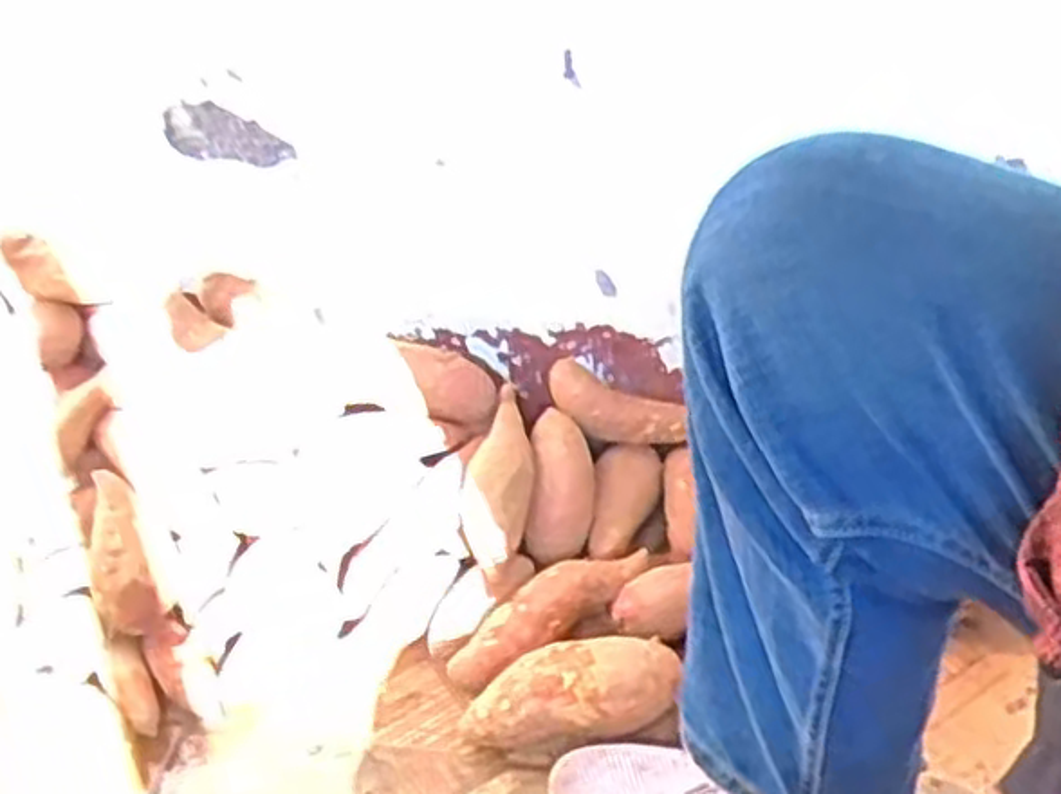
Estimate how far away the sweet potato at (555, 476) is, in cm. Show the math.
Edge pixels: (554, 408), (544, 565)
Physical span ≈ 12.3 cm
Span in the image = √((554 - 544)² + (565 - 408)²) = 157 px
Focal length ≈ 1130 px
Distance from the camera = focal length · physical span / span in the image = 1130 · 12.3 / 157 = 88.5 cm
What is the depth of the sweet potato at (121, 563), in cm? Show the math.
Edge pixels: (92, 472), (137, 636)
Physical span ≈ 12.7 cm
Span in the image = √((137 - 92)² + (636 - 472)²) = 170 px
Distance from the camera = focal length · physical span / span in the image = 1130 · 12.7 / 170 = 84.4 cm
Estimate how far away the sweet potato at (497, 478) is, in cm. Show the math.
Edge pixels: (511, 386), (482, 569)
Physical span ≈ 14.3 cm
Span in the image = √((511 - 482)² + (569 - 386)²) = 185 px
Distance from the camera = focal length · physical span / span in the image = 1130 · 14.3 / 185 = 87.3 cm
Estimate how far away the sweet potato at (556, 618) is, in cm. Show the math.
Edge pixels: (453, 686), (642, 549)
Physical span ≈ 17.3 cm
Span in the image = √((642 - 453)² + (686 - 549)²) = 233 px
Distance from the camera = focal length · physical span / span in the image = 1130 · 17.3 / 233 = 83.9 cm
